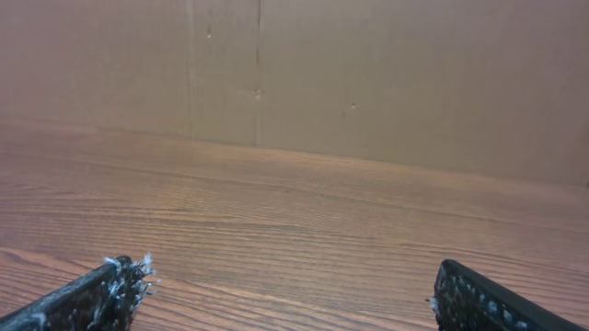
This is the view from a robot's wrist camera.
The distance between the lens and point (187, 239) is 0.370 m.
Looking through the camera, point (328, 38) is about 0.545 m away.
Between point (391, 210) and point (138, 136), the nearer to the camera turns out to be point (391, 210).
Out of point (154, 318) and point (51, 263), closest to the camera is point (154, 318).
